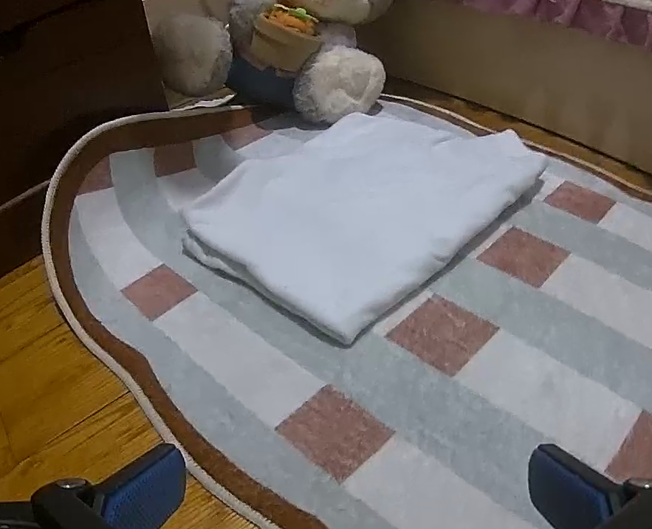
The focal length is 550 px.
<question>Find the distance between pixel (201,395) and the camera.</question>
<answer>Around 16.7 in.</answer>
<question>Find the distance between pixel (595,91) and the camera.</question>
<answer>Around 24.8 in.</answer>
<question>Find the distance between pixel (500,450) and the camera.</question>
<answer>Around 13.9 in.</answer>
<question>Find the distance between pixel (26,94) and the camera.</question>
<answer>Around 21.1 in.</answer>
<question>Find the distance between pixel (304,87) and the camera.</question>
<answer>Around 28.9 in.</answer>
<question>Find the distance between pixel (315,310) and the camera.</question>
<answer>Around 18.2 in.</answer>
